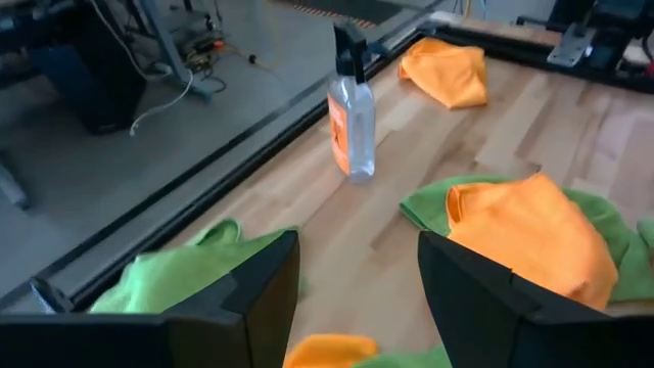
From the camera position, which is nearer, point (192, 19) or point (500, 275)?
point (500, 275)

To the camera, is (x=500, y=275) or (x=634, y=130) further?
(x=634, y=130)

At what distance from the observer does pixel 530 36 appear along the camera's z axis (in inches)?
29.86

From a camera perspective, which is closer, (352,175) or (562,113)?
(352,175)

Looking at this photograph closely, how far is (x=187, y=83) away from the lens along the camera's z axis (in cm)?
244.2

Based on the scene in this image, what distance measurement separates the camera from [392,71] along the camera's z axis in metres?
0.72

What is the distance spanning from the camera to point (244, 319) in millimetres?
58

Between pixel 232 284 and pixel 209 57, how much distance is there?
3103 mm

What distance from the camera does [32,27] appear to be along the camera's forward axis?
1858mm

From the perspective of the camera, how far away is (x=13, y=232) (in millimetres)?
1686

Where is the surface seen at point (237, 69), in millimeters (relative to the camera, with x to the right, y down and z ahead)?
(-733, -940, 2620)

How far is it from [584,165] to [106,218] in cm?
195.4

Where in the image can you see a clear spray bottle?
(353, 128)

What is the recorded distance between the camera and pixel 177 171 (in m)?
1.88

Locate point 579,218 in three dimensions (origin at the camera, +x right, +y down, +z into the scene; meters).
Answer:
(0.263, 0.032, 0.345)

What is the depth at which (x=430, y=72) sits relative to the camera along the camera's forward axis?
0.65 meters

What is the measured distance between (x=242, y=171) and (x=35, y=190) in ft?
6.76

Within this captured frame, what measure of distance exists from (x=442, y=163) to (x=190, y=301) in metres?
0.51
